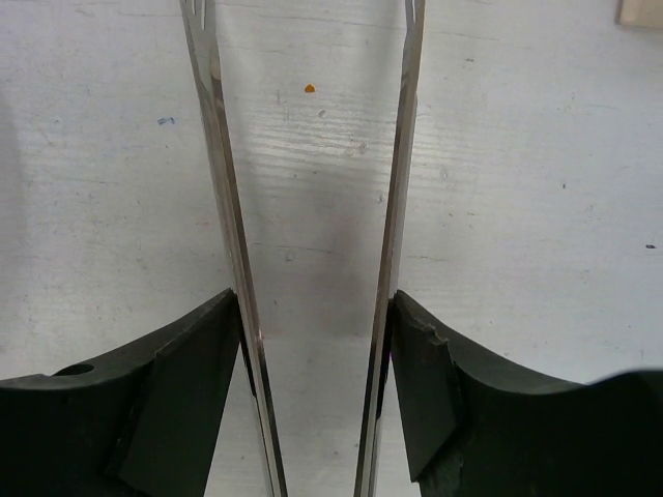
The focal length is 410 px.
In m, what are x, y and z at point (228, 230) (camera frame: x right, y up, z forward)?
(-0.041, 0.010, 0.160)

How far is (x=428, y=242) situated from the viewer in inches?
7.17

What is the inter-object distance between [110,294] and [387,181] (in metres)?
0.133

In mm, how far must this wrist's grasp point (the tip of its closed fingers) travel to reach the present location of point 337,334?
44

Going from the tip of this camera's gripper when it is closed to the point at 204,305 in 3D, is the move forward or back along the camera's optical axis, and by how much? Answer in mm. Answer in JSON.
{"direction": "back", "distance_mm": 25}

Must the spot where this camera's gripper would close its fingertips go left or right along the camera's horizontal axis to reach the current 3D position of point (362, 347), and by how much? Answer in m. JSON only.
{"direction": "right", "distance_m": 0.020}

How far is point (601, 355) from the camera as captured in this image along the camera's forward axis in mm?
194

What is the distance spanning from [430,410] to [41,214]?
0.583 ft

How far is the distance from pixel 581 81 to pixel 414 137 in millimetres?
76

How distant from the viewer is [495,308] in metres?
0.188

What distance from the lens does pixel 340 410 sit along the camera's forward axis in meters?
0.193

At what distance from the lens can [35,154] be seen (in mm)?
170

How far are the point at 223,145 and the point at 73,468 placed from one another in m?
0.130

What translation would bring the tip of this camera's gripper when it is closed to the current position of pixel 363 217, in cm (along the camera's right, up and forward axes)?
(2.0, 3.3, 3.0)

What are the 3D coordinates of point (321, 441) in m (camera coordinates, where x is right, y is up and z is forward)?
(-0.005, -0.091, 0.196)

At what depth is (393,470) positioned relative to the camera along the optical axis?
0.200 metres

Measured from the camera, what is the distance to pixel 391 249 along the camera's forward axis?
6.68 inches

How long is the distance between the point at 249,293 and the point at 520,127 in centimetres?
13.7

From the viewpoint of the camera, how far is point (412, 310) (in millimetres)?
121

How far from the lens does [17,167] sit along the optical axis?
0.170 metres

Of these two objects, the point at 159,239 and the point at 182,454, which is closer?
the point at 182,454

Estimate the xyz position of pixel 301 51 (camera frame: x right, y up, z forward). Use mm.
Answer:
(-12, 84, 167)

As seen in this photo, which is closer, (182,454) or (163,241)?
(182,454)

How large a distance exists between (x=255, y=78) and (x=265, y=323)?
0.106 metres
